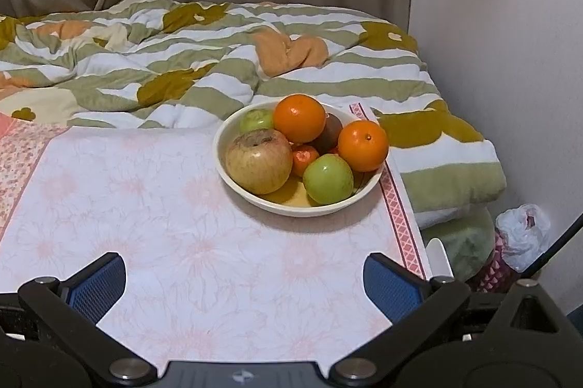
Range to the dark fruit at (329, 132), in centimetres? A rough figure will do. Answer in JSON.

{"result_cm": 46}

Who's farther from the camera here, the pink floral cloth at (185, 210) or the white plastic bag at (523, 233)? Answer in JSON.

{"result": "white plastic bag"}

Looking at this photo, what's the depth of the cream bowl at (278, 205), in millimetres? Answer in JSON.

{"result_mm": 382}

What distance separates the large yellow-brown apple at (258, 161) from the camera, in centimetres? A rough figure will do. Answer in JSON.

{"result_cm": 39}

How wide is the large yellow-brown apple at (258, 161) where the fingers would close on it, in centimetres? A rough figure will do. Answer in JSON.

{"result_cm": 7}

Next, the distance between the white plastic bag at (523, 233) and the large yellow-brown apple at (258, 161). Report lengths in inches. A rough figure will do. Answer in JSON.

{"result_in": 27}

